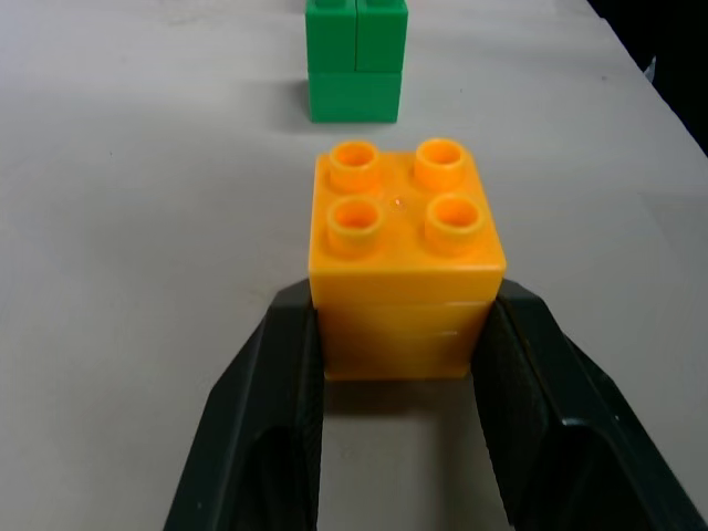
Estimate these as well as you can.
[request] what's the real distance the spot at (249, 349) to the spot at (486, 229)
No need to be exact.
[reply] 2 in
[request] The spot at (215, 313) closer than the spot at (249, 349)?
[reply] nope
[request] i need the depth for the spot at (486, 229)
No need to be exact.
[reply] 3 in
